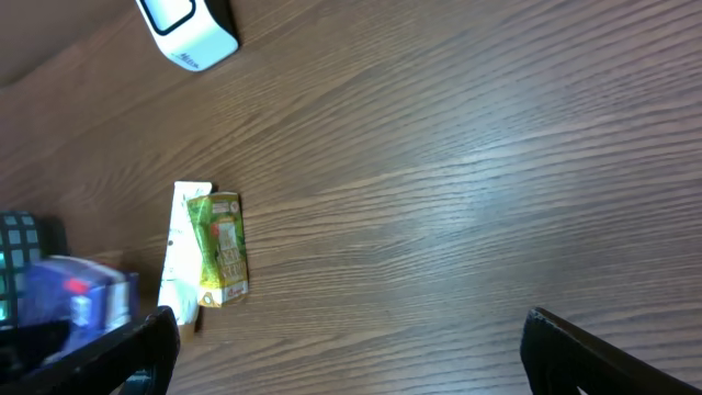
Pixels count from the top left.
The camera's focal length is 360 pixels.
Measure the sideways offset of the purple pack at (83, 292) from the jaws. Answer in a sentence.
The lateral shift required before the jaws line up with the purple pack at (83, 292) is 31.0 cm to the left.

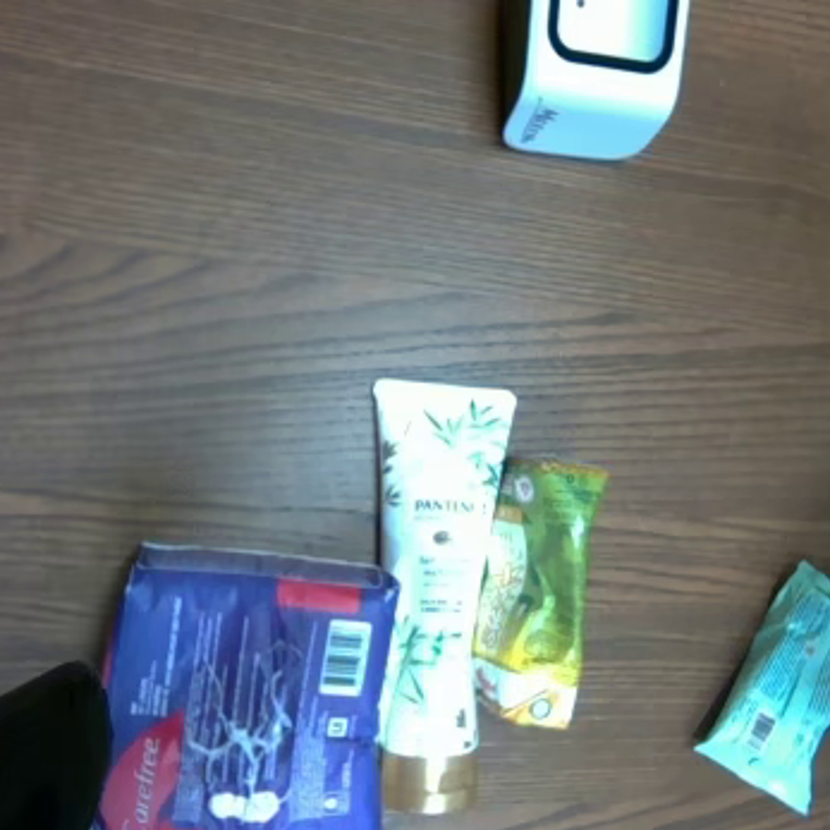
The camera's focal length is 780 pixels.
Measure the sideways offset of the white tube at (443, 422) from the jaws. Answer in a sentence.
The lateral shift required before the jaws line up with the white tube at (443, 422) is 3.2 cm to the left.

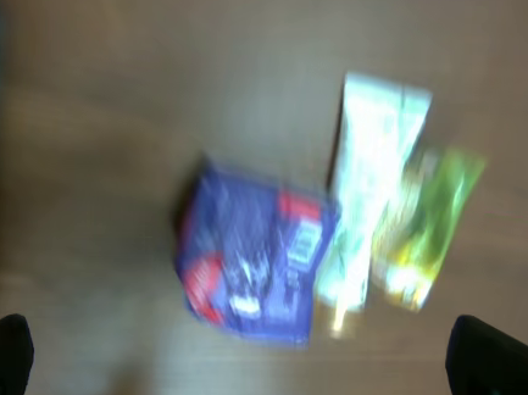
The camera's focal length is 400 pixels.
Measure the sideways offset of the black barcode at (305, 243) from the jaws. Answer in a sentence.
The lateral shift required before the jaws line up with the black barcode at (305, 243) is 5.8 cm to the right.

